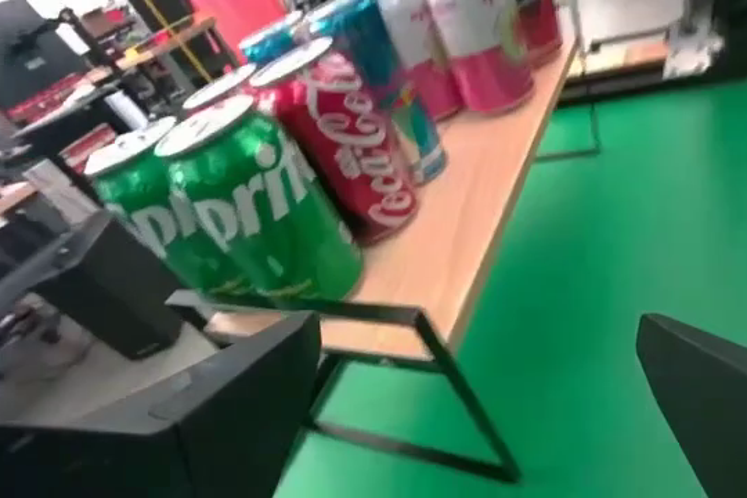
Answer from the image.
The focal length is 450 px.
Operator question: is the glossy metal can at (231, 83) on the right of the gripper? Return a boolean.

False

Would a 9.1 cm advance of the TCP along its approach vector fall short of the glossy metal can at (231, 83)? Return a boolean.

True

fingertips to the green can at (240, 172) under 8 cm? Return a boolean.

False

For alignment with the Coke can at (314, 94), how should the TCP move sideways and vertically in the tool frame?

Left by 7.9 cm, up by 5.3 cm

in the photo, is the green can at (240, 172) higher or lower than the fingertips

Higher

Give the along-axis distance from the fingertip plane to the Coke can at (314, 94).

About 16.4 cm

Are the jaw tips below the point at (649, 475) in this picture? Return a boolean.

False

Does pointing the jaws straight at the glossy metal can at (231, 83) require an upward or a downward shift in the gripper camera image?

Up

